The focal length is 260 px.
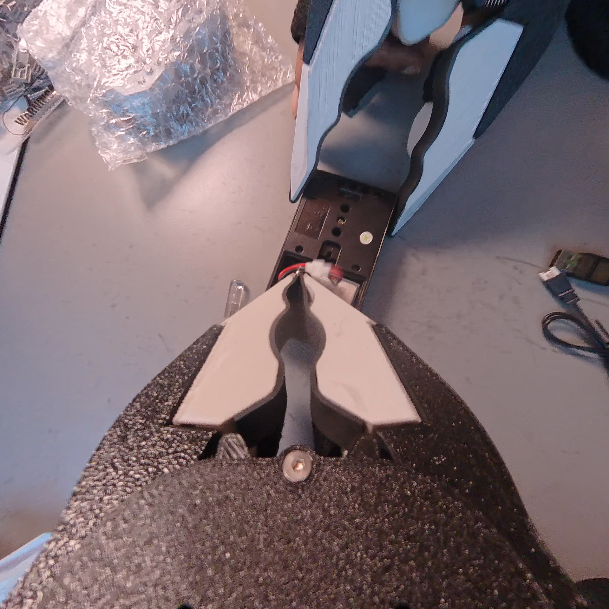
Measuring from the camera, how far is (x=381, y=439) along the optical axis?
61 millimetres

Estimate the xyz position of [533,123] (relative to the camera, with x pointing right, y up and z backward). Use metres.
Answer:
(0.167, 0.131, -0.186)

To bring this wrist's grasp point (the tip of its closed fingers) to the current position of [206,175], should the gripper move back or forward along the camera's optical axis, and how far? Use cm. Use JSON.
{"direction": "forward", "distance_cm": 3.4}

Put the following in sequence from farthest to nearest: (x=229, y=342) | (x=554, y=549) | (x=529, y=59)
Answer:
(x=554, y=549) → (x=529, y=59) → (x=229, y=342)

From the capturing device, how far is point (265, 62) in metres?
0.187

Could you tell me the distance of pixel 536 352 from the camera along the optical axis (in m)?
0.163

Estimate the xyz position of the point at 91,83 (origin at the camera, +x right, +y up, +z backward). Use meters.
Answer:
(-0.131, 0.136, -0.157)

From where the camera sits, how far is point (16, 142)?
18.3 cm

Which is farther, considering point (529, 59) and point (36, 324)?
point (36, 324)

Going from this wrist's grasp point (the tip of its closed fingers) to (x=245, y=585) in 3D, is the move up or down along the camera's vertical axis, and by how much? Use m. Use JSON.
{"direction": "down", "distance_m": 0.056}

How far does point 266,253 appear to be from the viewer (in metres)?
0.178

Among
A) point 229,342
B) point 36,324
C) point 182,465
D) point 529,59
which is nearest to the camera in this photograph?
point 182,465

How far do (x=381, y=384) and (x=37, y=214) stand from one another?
0.843ft

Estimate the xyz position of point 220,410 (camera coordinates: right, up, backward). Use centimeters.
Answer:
(-2.2, -2.8, -6.7)

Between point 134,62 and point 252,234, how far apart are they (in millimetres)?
122

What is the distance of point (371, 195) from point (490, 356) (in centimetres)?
12.7

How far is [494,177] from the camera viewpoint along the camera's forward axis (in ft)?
0.594

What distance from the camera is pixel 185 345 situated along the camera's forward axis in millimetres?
170

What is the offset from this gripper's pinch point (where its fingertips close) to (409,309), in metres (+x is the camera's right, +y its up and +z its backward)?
(0.070, -0.018, -0.017)

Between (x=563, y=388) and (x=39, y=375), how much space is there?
337mm

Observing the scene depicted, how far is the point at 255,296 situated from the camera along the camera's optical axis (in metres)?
0.174

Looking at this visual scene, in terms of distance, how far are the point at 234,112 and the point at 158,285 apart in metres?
0.137

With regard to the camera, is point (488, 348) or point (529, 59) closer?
point (529, 59)

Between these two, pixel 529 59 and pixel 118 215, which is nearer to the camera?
pixel 529 59

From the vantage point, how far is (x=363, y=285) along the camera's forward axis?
0.496ft

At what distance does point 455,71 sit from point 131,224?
210 mm

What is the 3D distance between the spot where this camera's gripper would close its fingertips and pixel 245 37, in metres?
0.184
